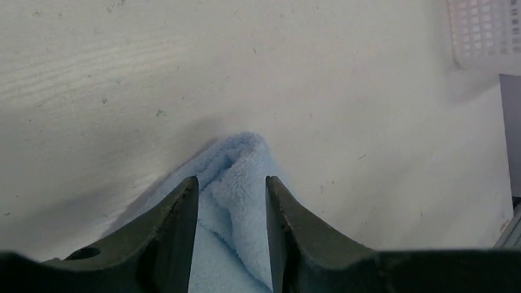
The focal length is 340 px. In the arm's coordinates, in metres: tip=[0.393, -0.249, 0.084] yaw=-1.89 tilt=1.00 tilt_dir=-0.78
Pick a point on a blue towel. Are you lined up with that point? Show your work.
Blue towel: pixel (229, 285)
Spot straight below the gripper: (169, 165)
Error right in the picture ≈ 0.042 m
Error up in the picture ≈ -0.084 m
Picture right, in the arm's axes = (cos(yaw), sin(yaw)) = (cos(-1.89), sin(-1.89)) = (-0.314, -0.949)
Picture up, in the arm's axes = (-sin(yaw), cos(yaw)) = (0.949, -0.314)
Move = error right × picture right + error up × picture up = 0.042 × (-0.314, -0.949) + (-0.084) × (0.949, -0.314) = (-0.093, -0.013) m
Target = tip + move = (0.393, -0.249) + (-0.093, -0.013) = (0.300, -0.262) m
Distance to move = √((-0.093)² + (-0.013)²) = 0.094 m
Lined up (within 0.02 m)? 0.094 ≥ 0.02, so no
